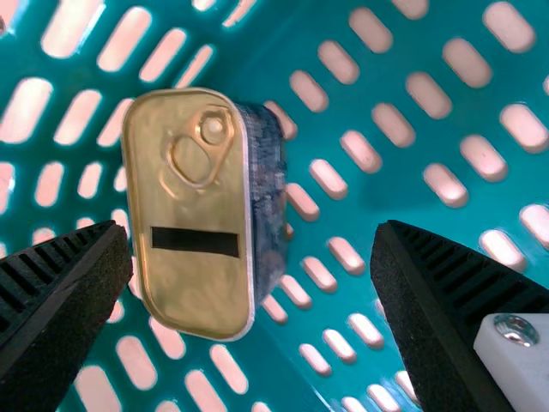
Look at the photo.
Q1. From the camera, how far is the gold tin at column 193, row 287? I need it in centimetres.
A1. 14.2

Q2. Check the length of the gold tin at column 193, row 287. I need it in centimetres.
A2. 10.1

